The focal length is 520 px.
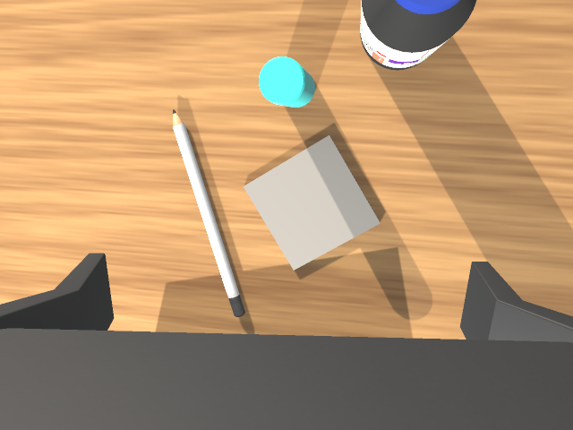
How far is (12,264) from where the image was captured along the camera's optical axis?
36.2cm

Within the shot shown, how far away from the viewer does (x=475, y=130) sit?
306mm

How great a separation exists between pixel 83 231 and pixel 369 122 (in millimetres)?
201

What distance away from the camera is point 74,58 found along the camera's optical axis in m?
0.329

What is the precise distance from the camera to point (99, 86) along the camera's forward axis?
0.331 meters

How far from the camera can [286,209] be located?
0.326 metres

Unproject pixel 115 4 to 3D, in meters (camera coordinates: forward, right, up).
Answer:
(0.320, -0.105, 0.129)

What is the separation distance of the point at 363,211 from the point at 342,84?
0.253ft

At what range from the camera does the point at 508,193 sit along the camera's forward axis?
12.20 inches

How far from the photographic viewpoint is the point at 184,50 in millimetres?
320

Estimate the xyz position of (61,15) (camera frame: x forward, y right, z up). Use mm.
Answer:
(326, -141, 125)

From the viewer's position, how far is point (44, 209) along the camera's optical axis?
1.152ft

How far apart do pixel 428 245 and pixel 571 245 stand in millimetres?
82

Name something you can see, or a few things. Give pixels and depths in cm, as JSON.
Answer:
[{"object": "cylinder", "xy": [286, 82], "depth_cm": 25.3}, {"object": "pen", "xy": [208, 215], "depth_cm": 32.9}, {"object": "bottle", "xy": [409, 29], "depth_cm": 19.6}, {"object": "tile", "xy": [312, 203], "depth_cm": 32.3}]

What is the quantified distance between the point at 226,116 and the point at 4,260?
189 mm

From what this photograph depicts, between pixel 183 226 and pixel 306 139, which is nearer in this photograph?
pixel 306 139
